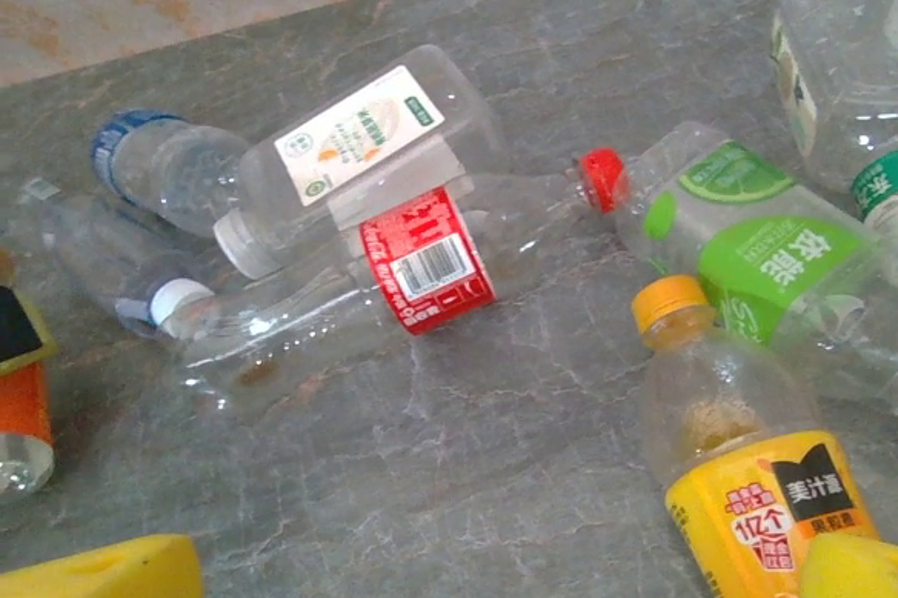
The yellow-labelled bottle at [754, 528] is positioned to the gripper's right.
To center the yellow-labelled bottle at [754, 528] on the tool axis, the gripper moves 7.9 centimetres to the right and 6.2 centimetres down.
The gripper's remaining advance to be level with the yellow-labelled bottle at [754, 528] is 7.2 centimetres.
